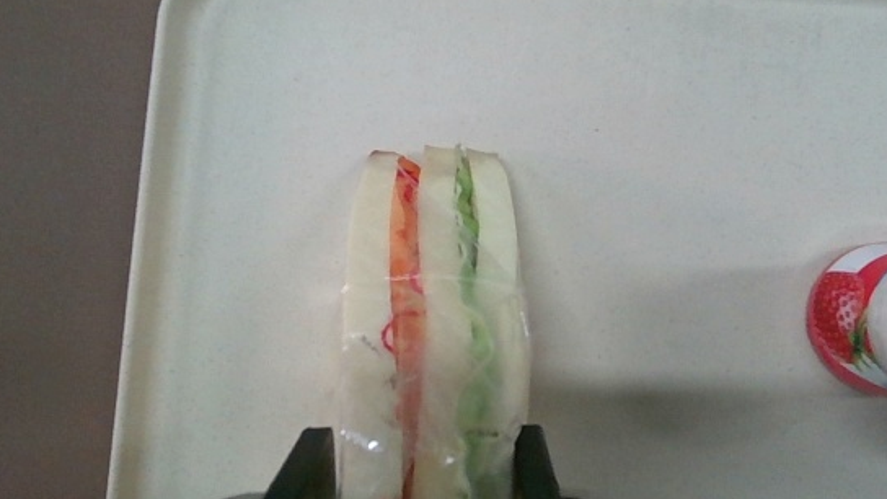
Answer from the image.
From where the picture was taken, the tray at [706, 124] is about twenty-two centimetres away.
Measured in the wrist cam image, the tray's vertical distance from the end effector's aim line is eight centimetres up.
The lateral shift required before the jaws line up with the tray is ten centimetres right.
